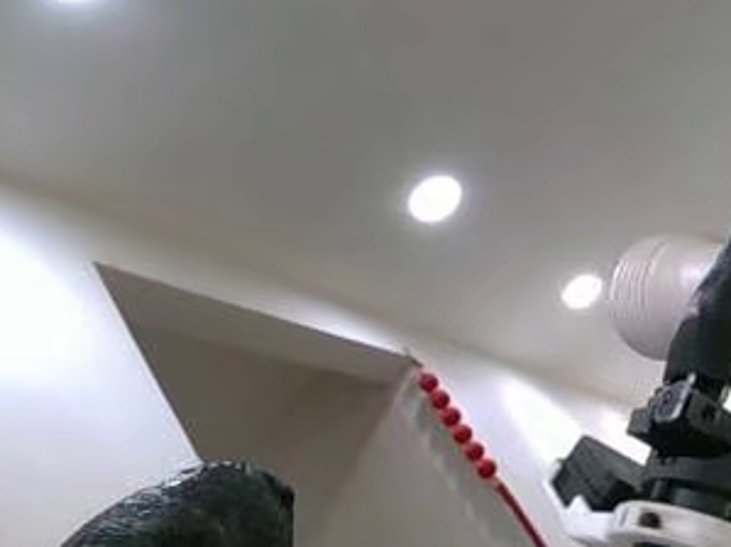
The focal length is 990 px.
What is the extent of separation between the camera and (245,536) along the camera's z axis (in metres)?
0.089

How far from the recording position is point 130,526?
82mm

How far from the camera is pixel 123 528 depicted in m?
0.082

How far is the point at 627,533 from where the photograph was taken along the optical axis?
0.939 ft
